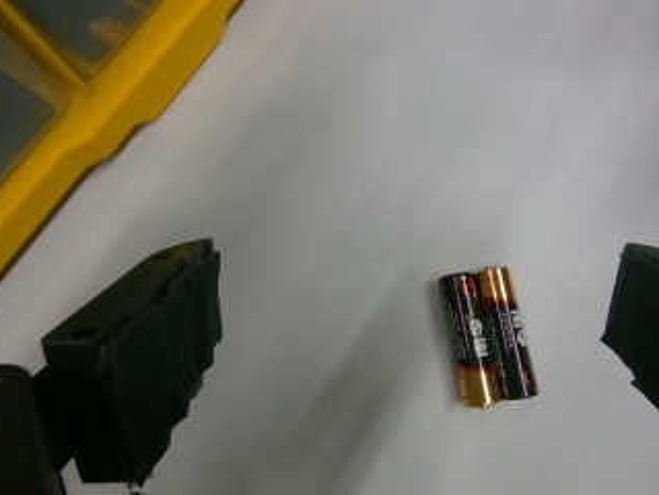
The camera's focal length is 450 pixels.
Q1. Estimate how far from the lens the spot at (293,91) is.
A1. Close to 7.9 in.

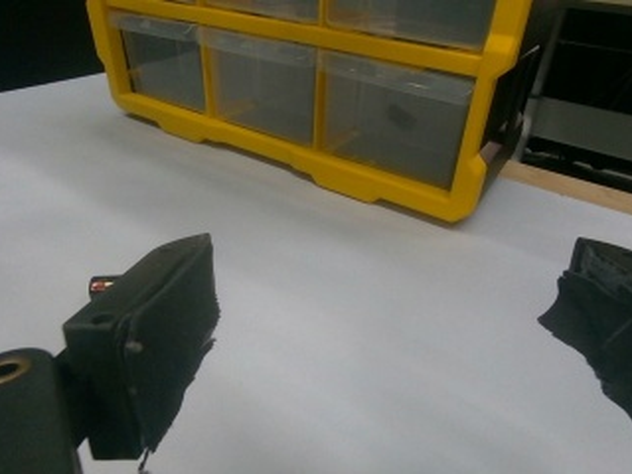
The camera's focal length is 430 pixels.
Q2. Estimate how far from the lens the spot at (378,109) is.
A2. Close to 12.2 in.

